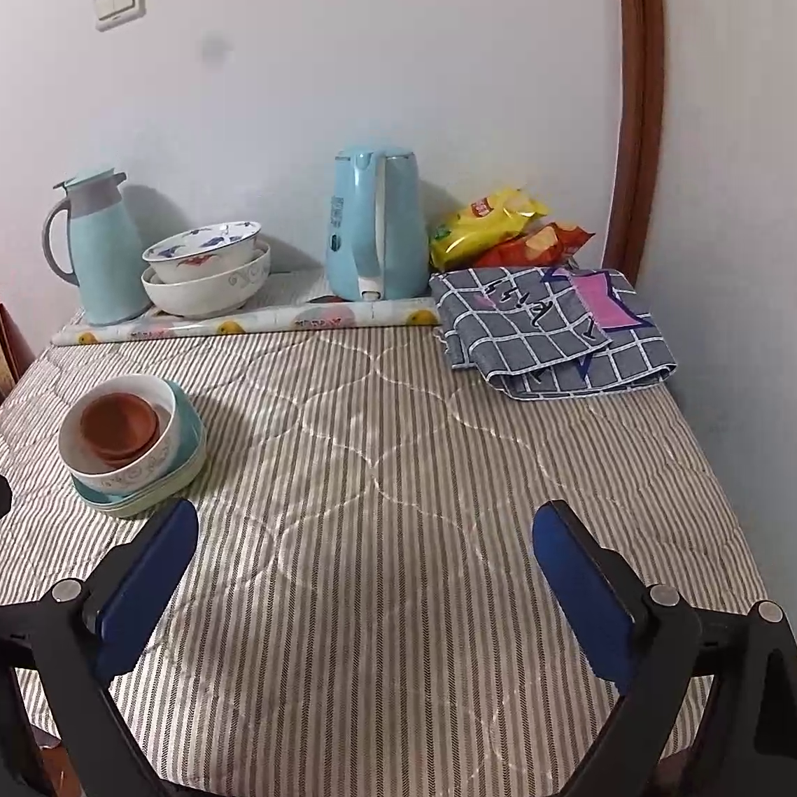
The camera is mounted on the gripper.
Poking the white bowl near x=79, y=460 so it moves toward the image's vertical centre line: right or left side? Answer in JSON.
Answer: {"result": "left"}
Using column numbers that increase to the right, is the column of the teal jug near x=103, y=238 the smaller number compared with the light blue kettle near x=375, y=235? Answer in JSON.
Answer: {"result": "yes"}
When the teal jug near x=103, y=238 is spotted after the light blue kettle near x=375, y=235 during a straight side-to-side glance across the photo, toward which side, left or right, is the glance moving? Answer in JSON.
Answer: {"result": "left"}
